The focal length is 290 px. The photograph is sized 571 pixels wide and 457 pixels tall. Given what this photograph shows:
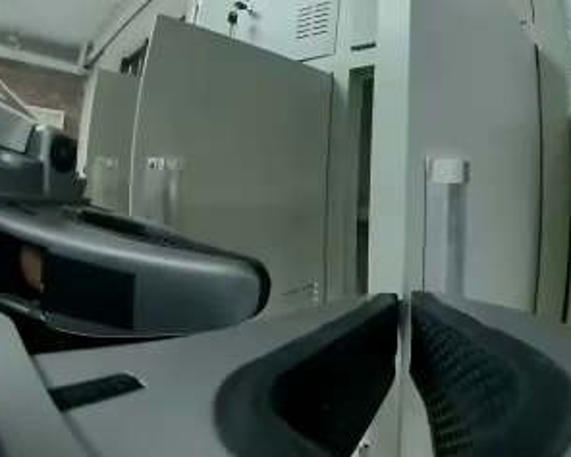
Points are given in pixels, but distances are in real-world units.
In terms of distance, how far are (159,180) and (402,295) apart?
0.268 metres

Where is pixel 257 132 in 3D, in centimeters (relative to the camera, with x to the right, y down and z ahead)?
(-3.8, -11.3, 35.4)

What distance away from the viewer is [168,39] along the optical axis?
27.4 cm

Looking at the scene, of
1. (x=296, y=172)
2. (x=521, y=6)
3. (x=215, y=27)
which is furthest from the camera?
(x=215, y=27)

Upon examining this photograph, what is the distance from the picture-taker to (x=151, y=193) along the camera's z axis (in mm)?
303

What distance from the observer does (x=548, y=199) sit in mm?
211

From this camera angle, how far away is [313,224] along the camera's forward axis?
0.427m

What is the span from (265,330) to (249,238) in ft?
0.935

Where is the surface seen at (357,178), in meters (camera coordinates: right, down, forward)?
(0.100, -0.070, 0.408)

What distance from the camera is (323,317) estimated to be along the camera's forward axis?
101mm

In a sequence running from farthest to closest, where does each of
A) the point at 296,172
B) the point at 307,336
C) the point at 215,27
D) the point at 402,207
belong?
the point at 215,27, the point at 296,172, the point at 402,207, the point at 307,336

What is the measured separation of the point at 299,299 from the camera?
433mm

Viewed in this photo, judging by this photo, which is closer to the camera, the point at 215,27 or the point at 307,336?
the point at 307,336

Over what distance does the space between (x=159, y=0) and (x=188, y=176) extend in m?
2.955

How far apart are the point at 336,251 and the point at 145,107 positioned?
29.9 centimetres

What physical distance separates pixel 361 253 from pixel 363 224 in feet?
0.143

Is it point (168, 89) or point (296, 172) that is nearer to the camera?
point (168, 89)

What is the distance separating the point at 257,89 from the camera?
1.119 feet

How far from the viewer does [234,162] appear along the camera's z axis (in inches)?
13.64

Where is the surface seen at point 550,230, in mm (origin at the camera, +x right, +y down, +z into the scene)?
(257, 19, 215)

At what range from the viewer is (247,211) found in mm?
367

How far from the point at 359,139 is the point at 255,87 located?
0.163 meters

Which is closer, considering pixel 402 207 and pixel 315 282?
pixel 402 207
